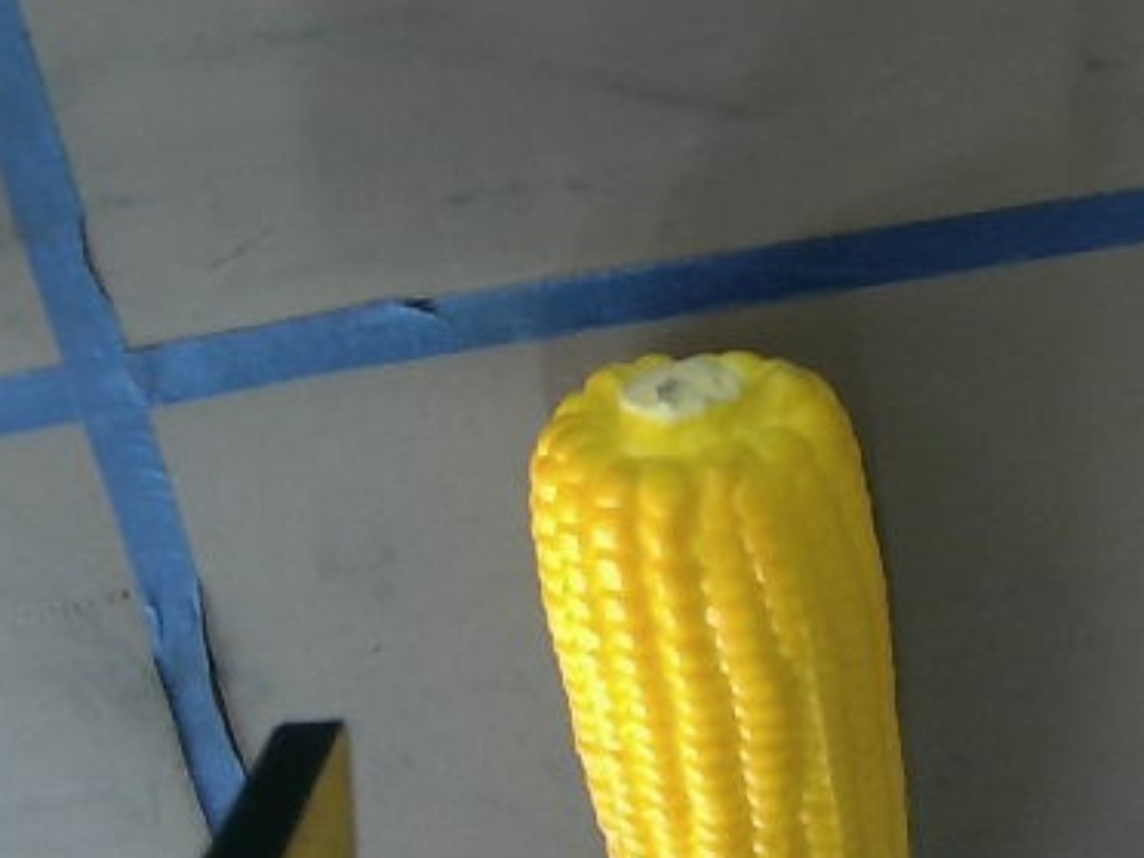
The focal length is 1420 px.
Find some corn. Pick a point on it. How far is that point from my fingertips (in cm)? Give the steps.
Where the fingertips would meet: pixel (773, 749), depth: about 16.0 cm
Corn: pixel (711, 588), depth: about 19.6 cm
Forward = object depth - fingertip depth = 19.6 - 16.0 = 3.6 cm
Right of the fingertips: about -0.6 cm
Down from the fingertips: about -0.9 cm
Distance = sqrt(forward^2 + right^2 + down^2) = sqrt(3.6^2 + (-0.6)^2 + (-0.9)^2) = 3.8 cm
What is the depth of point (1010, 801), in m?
0.27
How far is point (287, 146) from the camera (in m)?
0.21
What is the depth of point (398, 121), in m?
0.21
